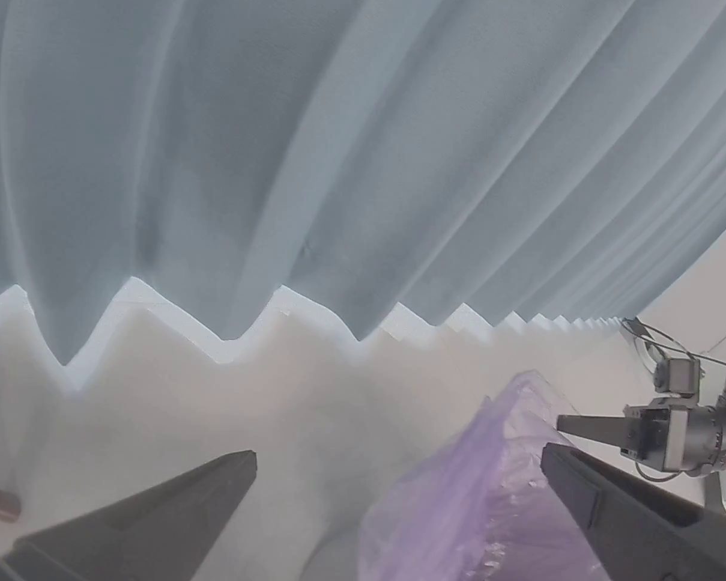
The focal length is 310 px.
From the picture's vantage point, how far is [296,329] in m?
0.462

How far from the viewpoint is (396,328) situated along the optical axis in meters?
0.572

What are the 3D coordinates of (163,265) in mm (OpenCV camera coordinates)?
(-231, -29, 328)

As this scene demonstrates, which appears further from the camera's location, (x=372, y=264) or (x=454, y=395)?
(x=454, y=395)

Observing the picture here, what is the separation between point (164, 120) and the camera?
233 mm

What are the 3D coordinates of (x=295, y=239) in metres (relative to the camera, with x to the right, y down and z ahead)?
(-0.079, -0.059, 0.361)

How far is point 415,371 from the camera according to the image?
534mm

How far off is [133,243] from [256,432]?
258 mm

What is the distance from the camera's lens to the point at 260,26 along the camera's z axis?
17.6cm

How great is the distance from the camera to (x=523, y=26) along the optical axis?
0.213m

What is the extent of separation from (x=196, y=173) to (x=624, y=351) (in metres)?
1.900

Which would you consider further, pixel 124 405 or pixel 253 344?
pixel 253 344

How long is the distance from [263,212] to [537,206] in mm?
364

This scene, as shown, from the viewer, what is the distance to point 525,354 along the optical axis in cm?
73.2

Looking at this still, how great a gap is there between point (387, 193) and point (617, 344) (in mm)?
1643

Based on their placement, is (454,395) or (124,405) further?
(454,395)

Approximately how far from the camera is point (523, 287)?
0.606 meters

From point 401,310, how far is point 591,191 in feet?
1.381

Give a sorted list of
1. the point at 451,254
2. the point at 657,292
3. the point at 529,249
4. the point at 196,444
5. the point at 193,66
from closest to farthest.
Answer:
the point at 193,66
the point at 196,444
the point at 451,254
the point at 529,249
the point at 657,292

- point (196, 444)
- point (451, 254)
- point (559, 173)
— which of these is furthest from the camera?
point (451, 254)

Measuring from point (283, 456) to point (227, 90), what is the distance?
0.365m

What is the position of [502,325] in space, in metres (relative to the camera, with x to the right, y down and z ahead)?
(0.371, 0.093, 0.774)

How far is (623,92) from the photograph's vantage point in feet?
0.909
